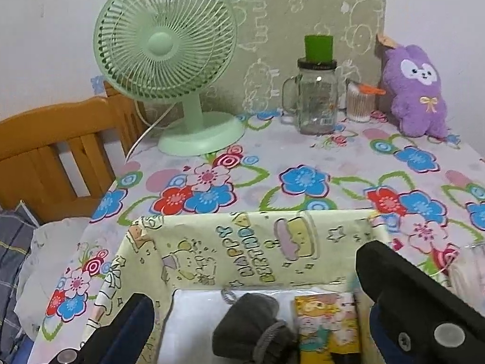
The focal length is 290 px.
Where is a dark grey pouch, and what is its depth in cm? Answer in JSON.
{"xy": [251, 330], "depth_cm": 20.0}
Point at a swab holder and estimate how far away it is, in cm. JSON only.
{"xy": [360, 100], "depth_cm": 54.0}
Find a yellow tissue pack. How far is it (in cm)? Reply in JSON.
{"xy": [327, 336], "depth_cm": 20.0}
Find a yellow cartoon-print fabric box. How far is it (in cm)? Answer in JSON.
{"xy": [237, 251], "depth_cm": 23.0}
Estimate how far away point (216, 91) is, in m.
0.603
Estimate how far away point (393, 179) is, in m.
0.406
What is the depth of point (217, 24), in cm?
33.8
